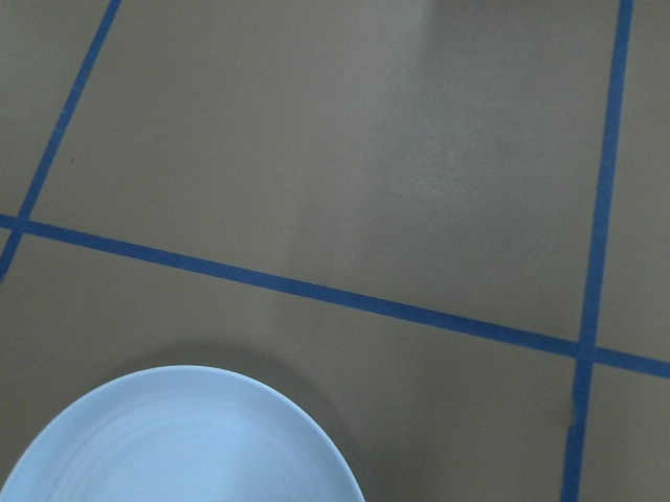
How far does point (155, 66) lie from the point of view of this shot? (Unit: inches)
Looks like 13.5 inches.
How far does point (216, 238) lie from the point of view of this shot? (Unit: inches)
Looks like 12.0 inches.
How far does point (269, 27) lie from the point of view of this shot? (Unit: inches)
Looks like 13.5 inches.
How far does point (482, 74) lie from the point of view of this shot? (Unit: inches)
Looks like 12.6 inches.
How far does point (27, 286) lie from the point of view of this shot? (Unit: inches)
Looks like 12.1 inches.
